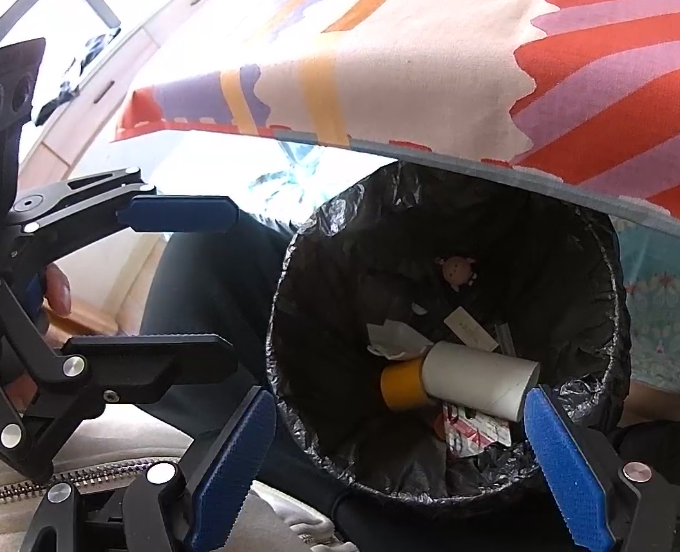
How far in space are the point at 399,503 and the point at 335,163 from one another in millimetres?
411

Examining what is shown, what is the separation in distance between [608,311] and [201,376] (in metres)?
0.18

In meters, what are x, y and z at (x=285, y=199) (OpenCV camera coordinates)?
(-0.072, -0.098, 0.505)

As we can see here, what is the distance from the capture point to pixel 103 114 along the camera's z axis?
103.7cm

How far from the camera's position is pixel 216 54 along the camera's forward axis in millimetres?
245

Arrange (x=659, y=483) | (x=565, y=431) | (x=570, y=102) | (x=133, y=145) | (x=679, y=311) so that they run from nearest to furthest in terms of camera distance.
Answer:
(x=659, y=483) < (x=565, y=431) < (x=570, y=102) < (x=679, y=311) < (x=133, y=145)

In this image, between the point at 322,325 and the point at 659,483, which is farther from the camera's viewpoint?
the point at 322,325

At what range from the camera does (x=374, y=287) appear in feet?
0.96

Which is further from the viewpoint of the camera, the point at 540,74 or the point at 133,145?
the point at 133,145

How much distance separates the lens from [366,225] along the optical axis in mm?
244

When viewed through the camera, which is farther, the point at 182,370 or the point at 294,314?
the point at 294,314

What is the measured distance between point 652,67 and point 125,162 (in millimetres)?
1352

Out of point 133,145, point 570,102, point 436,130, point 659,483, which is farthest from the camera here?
point 133,145

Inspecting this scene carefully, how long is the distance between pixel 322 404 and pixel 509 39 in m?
0.23

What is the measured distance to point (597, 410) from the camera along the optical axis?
135 millimetres

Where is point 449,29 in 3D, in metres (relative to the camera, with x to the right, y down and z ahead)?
(0.041, -0.105, 0.138)

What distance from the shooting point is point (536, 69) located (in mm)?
114

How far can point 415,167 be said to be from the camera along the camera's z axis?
228mm

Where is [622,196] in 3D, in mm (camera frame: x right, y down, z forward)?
(104, -32, 119)

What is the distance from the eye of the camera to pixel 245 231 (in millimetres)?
392

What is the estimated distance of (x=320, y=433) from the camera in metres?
0.22

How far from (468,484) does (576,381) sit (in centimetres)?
7.3

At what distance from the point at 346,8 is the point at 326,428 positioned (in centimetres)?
24.7
